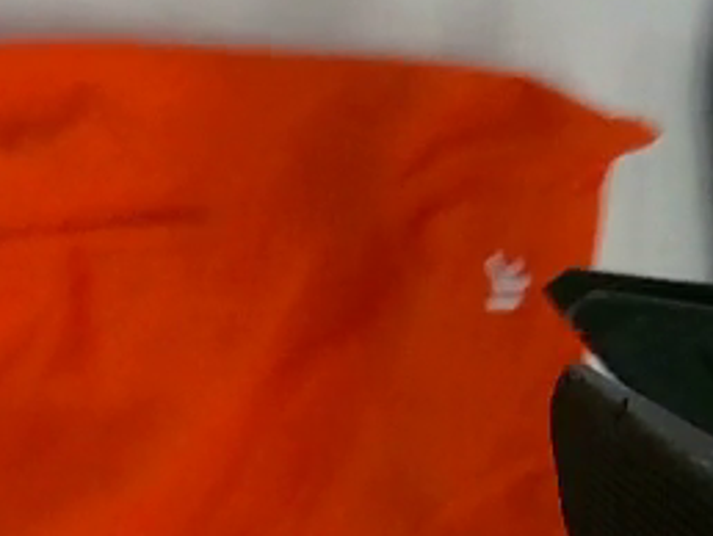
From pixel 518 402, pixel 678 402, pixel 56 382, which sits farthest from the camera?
pixel 518 402

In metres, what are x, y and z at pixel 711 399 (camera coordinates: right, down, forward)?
(0.096, 0.036, 0.304)

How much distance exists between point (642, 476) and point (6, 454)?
27.2cm

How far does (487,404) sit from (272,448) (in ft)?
0.477

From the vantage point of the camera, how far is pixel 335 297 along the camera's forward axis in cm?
46.2

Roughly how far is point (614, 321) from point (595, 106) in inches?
13.87

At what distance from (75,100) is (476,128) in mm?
241

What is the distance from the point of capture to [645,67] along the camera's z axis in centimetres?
67.4

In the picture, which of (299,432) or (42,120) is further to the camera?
(299,432)

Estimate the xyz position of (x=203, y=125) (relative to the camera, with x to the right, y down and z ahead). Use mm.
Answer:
(-60, -54, 401)

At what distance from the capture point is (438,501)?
506 millimetres

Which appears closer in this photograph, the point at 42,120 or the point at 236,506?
the point at 42,120

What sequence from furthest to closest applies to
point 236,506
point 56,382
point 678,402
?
point 236,506 → point 56,382 → point 678,402

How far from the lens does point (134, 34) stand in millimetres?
405

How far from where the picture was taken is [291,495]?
44.0cm

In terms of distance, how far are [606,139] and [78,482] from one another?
0.363 m

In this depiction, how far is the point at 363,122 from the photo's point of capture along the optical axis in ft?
1.562

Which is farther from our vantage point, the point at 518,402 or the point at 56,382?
the point at 518,402

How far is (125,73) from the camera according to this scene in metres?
0.370

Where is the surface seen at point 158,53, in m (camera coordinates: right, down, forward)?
(-0.073, -0.078, 0.381)

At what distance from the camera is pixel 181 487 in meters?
0.398

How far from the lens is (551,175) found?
58.0cm

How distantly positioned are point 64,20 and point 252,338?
0.143 metres
